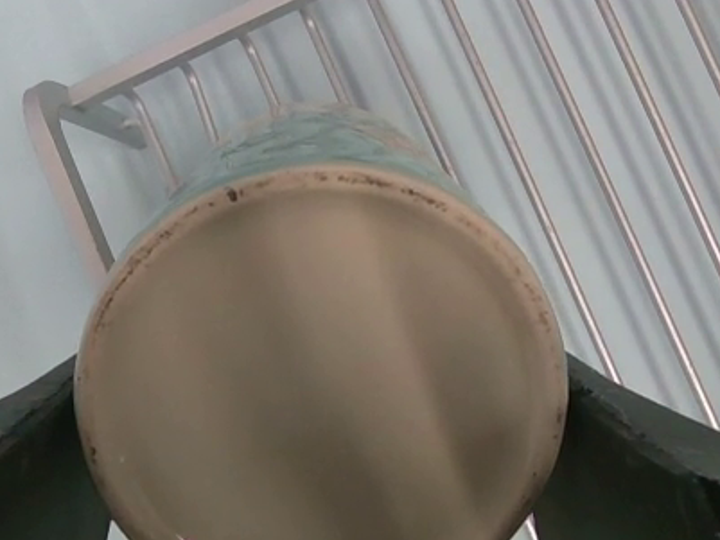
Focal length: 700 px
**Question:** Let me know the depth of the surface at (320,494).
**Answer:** ~10.7 cm

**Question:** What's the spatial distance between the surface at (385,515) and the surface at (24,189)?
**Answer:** ~25.6 cm

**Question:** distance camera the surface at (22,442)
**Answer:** ~9.8 cm

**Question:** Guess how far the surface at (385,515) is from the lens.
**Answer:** ~10.8 cm

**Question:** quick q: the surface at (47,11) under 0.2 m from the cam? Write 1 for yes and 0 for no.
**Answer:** 0

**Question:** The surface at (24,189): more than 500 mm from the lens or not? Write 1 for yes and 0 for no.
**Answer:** 0

